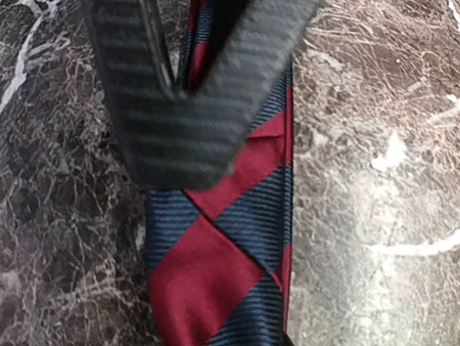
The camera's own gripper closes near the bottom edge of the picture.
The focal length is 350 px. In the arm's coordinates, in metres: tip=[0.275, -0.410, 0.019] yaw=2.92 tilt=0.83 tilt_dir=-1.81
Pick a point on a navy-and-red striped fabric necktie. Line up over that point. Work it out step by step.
Navy-and-red striped fabric necktie: pixel (218, 243)
Going straight down, the gripper lands at: (230, 344)
Offset right in the picture ≈ -0.003 m
Offset up in the picture ≈ 0.026 m
Picture right, in the arm's axes = (cos(yaw), sin(yaw)) = (cos(2.92), sin(2.92)) = (-0.976, 0.220)
Picture up, in the arm's axes = (-sin(yaw), cos(yaw)) = (-0.220, -0.976)
Move = offset right × picture right + offset up × picture up = -0.003 × (-0.976, 0.220) + 0.026 × (-0.220, -0.976) = (-0.003, -0.026) m
Goal = tip + move = (0.275, -0.410) + (-0.003, -0.026) = (0.272, -0.436) m
Length of the move = √((-0.003)² + (-0.026)²) = 0.026 m
Lined up before moving (within 0.02 m)? 0.026 ≥ 0.02, so no
